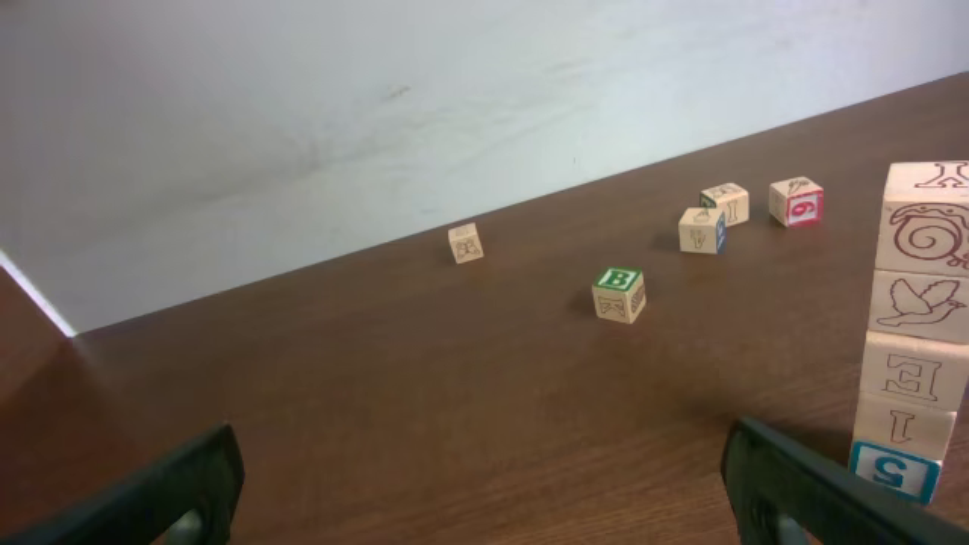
Prompt: What lateral offset separates the butterfly block at (616, 288) from the gripper's fingertips?
Response: right 0.099 meters

Prompt: How far in front of the tool tip does the butterfly block at (616, 288) sit along the approach axis, ignoring sideways offset?
Response: ~0.258 meters

